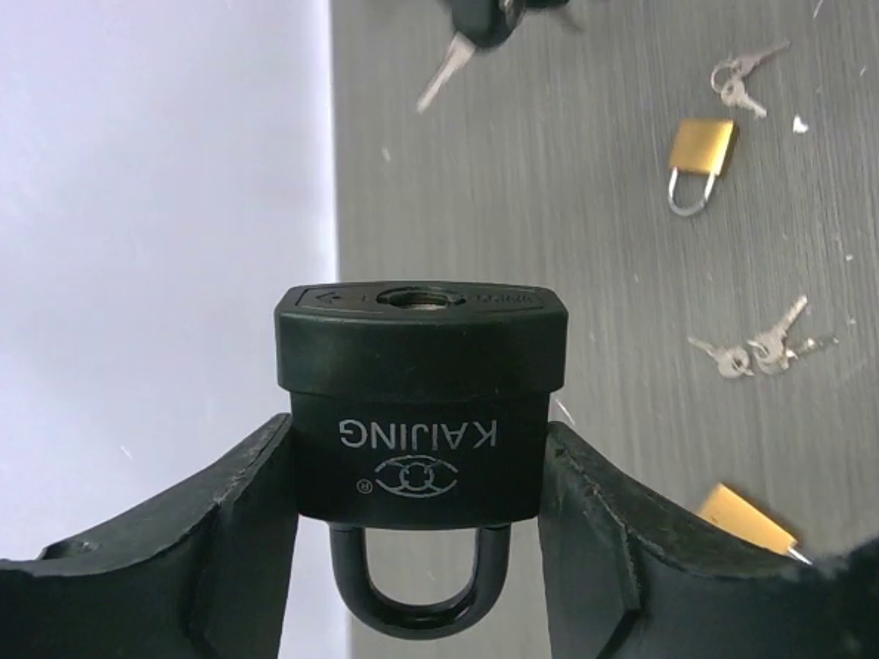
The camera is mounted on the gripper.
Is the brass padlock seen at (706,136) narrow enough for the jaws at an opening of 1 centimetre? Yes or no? no
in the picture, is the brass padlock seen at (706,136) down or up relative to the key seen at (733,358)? up
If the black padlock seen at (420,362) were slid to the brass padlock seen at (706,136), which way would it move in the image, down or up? up
